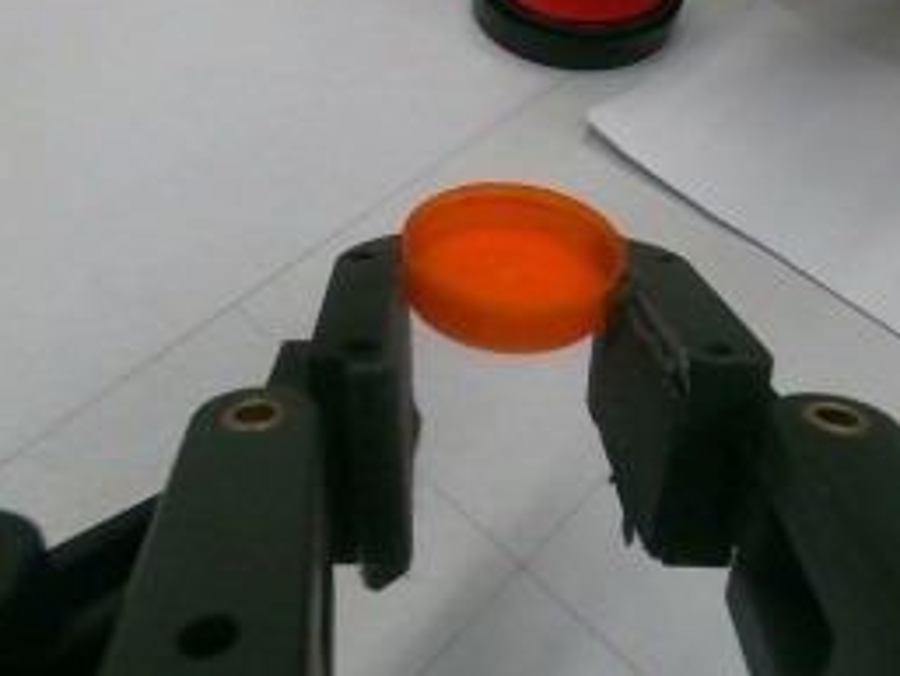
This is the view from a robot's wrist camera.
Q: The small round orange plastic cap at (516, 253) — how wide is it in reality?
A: About 0.031 metres.
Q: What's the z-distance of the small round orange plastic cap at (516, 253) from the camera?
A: About 0.112 metres.
